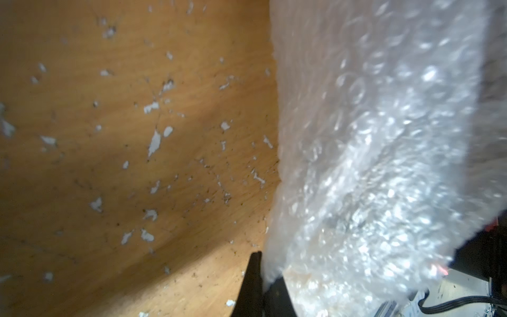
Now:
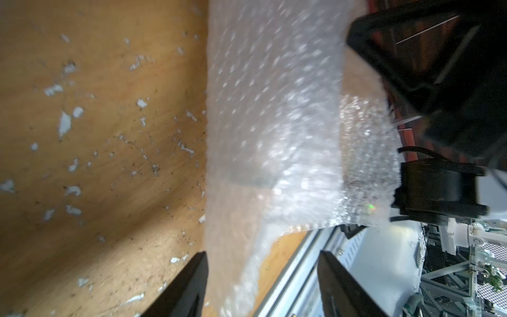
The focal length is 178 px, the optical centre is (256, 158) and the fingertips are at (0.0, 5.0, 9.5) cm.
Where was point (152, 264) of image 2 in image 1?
[208, 305]
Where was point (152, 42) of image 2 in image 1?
[243, 62]
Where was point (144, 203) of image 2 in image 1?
[211, 234]
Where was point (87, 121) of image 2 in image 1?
[174, 141]
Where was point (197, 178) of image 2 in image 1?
[263, 212]
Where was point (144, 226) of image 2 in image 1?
[207, 261]
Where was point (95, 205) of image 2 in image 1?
[167, 232]
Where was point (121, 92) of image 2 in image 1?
[208, 113]
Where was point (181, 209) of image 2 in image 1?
[244, 245]
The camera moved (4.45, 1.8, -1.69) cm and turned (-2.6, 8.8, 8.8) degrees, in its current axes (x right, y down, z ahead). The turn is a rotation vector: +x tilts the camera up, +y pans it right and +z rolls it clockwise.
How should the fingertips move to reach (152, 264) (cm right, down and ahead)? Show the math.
In image 1: (208, 305)
Lens distortion: small
Corrected for the turn = (208, 305) rotated by (2.6, -8.8, -8.8) degrees = (203, 306)
Parallax in x = 203 − 152 = 51 px
Pixels from centre = 203 − 256 = -53 px
Depth = (focal length × move right − pixels from centre × move ahead) ÷ parallax = (178 × 4.45 − (-53) × (-1.69)) ÷ 51 = (792.1 − 89.57) ÷ 51 = 702.53 ÷ 51 = 13.8 cm
Right of the camera ≈ -8.1 cm
Down from the camera ≈ 7.7 cm
From the fingertips = (right, down, depth) − fingertips = (-8.1, 7.7, 13.8) − (0.0, 5.0, 9.5) = (-8.1, 2.7, 4.3) cm
Is that point where the fingertips would close? no
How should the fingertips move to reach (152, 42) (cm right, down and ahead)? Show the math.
In image 1: (243, 62)
Lens distortion: small
Corrected for the turn = (243, 62) rotated by (2.6, -8.8, -8.8) degrees = (198, 54)
Parallax in x = 198 − 152 = 46 px
Pixels from centre = 198 − 256 = -58 px
Depth = (focal length × move right − pixels from centre × move ahead) ÷ parallax = (178 × 4.45 − (-58) × (-1.69)) ÷ 46 = (792.1 − 98.02) ÷ 46 = 694.08 ÷ 46 = 15.1 cm
Right of the camera ≈ -8.9 cm
Down from the camera ≈ -9.3 cm
From the fingertips = (right, down, depth) − fingertips = (-8.9, -9.3, 15.1) − (0.0, 5.0, 9.5) = (-8.9, -14.3, 5.6) cm
Is that point where the fingertips would close? no
